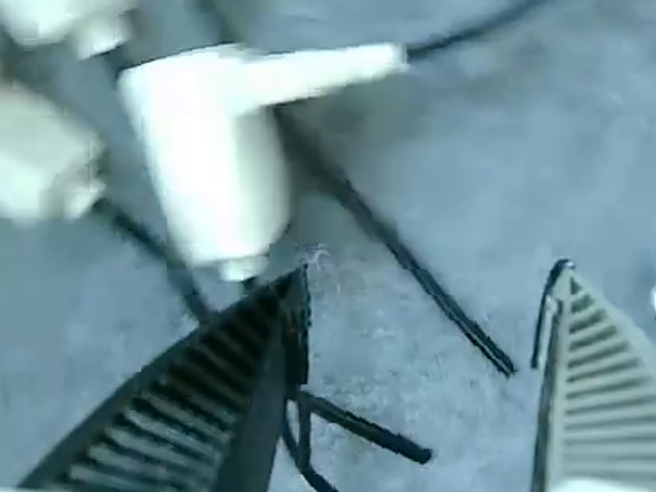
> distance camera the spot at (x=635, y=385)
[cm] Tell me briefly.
From the lens, the spot at (x=635, y=385) is about 9.5 cm away.
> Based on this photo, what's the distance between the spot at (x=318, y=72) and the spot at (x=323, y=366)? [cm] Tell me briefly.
The Euclidean distance from the spot at (x=318, y=72) to the spot at (x=323, y=366) measures 10.1 cm.
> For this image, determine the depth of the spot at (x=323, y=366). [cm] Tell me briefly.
In this image, the depth of the spot at (x=323, y=366) is roughly 22.8 cm.
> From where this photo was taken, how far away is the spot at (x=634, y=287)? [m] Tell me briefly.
Looking through the camera, the spot at (x=634, y=287) is about 0.191 m away.
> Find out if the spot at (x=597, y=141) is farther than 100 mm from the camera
yes
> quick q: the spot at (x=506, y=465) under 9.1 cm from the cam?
no
